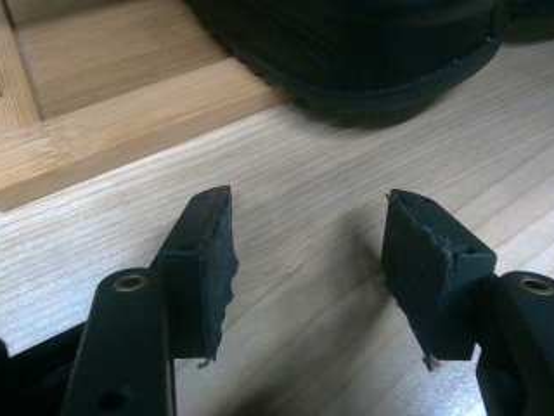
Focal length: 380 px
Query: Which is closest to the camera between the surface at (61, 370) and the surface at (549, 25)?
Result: the surface at (61, 370)
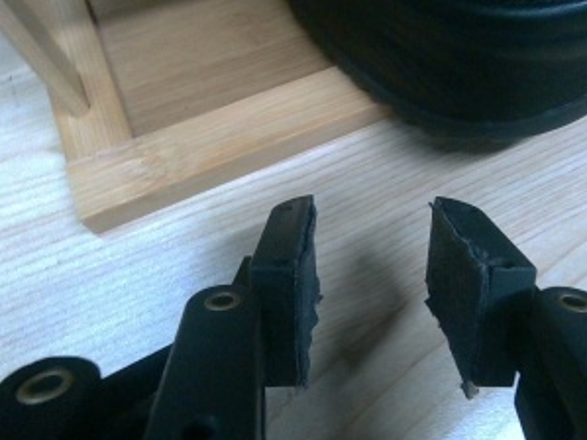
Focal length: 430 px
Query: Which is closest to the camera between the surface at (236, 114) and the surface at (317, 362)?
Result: the surface at (317, 362)
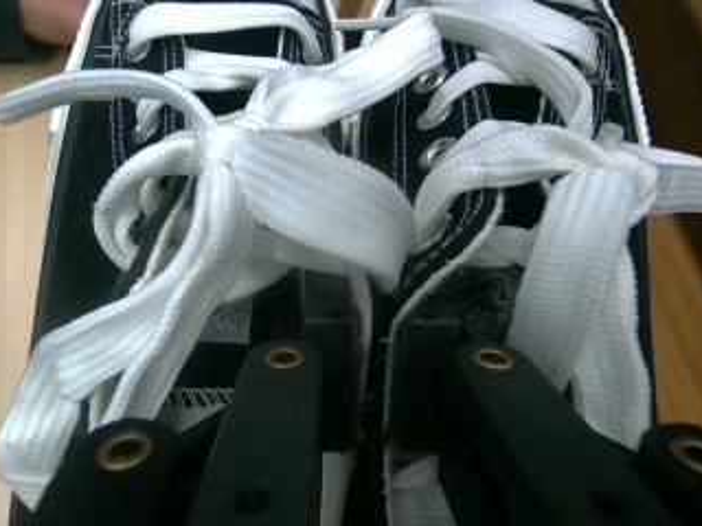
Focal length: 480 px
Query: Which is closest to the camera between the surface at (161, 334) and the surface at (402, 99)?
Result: the surface at (161, 334)
